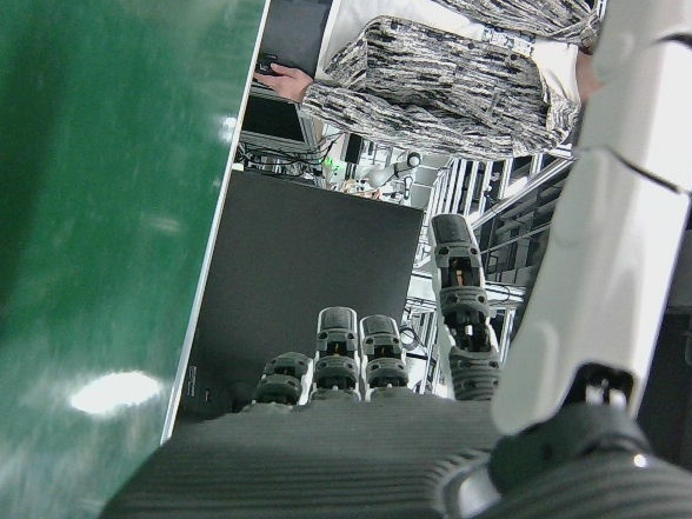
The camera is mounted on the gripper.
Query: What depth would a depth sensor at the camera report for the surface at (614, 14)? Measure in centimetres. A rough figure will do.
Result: About 8 cm.
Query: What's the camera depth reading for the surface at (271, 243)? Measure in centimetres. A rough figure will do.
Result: Close to 58 cm.
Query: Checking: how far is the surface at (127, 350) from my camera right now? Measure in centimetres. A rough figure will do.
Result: Maybe 20 cm.
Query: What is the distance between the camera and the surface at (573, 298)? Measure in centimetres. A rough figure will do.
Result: Depth: 7 cm.
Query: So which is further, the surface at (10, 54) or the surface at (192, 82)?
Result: The farther one is the surface at (192, 82).
